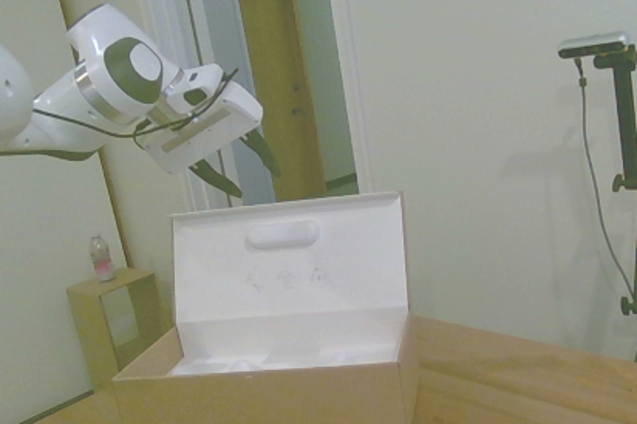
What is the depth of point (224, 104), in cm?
89.0
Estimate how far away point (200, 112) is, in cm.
88.9
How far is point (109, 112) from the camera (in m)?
0.767
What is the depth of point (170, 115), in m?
0.878
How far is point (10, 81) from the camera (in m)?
0.565
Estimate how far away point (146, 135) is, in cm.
94.4
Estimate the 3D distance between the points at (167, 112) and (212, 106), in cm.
6.3
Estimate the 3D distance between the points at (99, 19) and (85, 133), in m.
0.152
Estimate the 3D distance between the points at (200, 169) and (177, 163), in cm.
3.7
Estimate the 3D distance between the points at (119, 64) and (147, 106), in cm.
6.0
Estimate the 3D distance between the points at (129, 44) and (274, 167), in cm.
28.9
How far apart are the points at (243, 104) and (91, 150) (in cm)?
21.3
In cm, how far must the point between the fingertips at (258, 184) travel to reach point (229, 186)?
4.8
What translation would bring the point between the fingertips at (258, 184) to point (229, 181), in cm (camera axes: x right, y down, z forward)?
-5.0, -0.5, 0.2
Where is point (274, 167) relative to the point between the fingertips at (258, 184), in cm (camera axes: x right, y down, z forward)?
3.3, -2.5, -3.2
